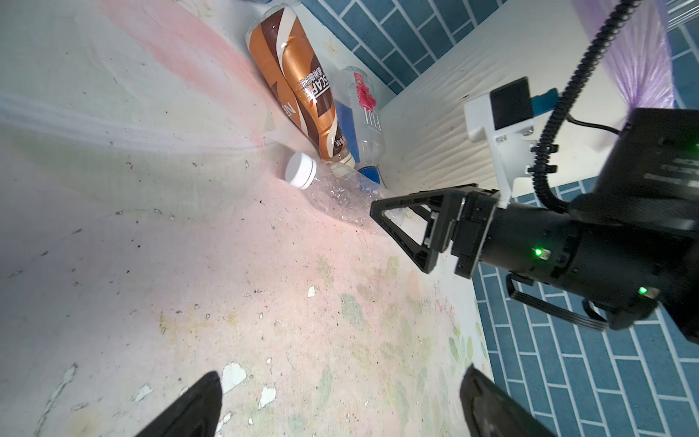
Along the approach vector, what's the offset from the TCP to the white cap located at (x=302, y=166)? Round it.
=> 7 inches.
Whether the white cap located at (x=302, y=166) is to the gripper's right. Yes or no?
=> No.
